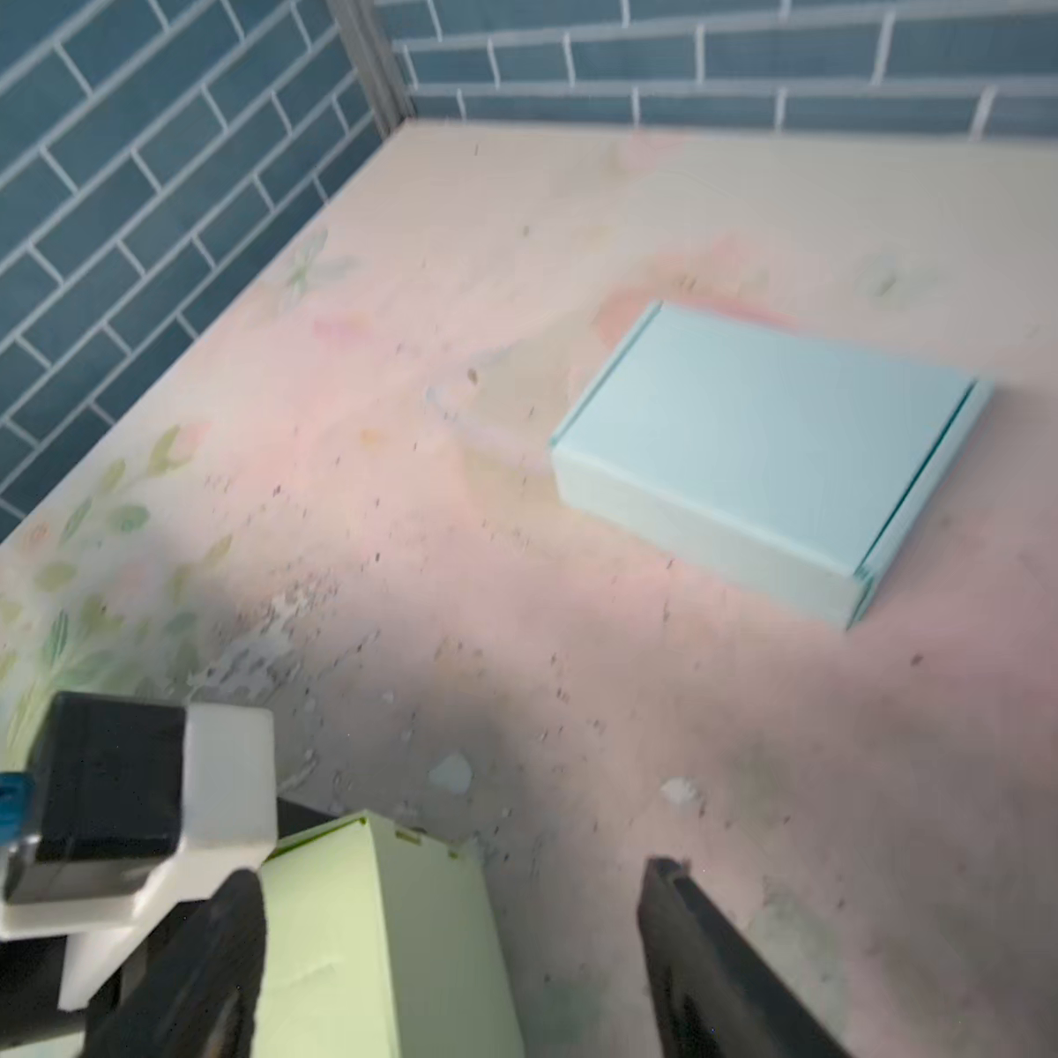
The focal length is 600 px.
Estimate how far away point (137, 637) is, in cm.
41.7
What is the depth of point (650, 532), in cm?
30.1
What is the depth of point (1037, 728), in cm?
21.5
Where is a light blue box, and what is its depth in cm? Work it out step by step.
Pixel: (768, 450)
Endpoints: (607, 363), (920, 511)
Size in the image = sqrt((920 - 607)**2 + (511 - 363)**2) = 346 px
Physical size ~ 15.1 cm
Depth = focal length * physical size / size in the image = 600 * 15.1 / 346 = 26.2 cm
